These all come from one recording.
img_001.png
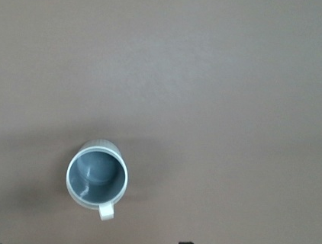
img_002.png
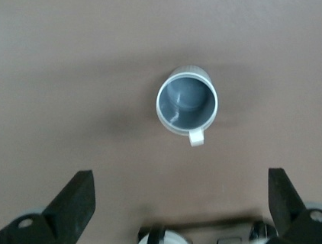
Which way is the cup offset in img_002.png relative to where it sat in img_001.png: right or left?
right
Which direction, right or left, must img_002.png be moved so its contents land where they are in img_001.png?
left
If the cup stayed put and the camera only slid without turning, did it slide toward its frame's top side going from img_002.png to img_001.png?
yes
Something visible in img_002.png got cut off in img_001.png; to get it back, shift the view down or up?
down
